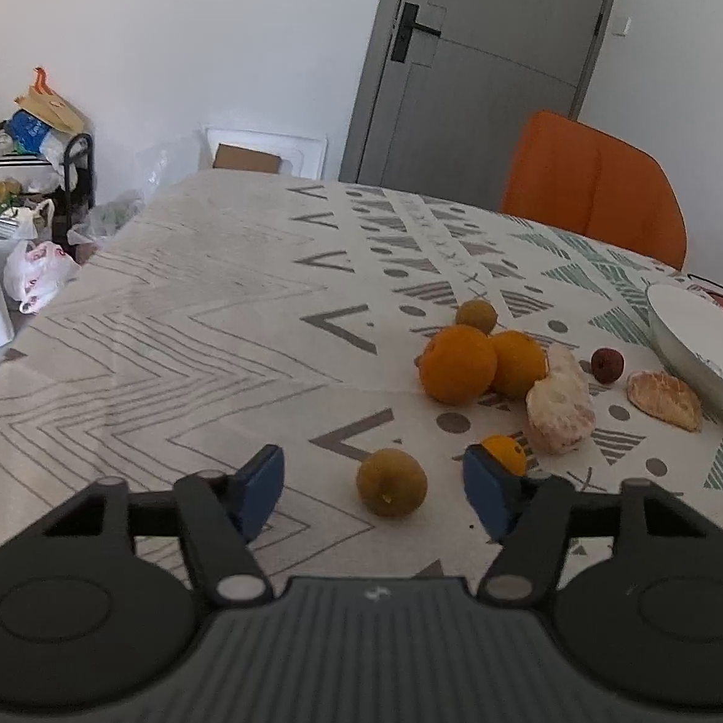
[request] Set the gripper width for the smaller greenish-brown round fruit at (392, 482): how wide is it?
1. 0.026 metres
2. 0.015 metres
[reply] 1
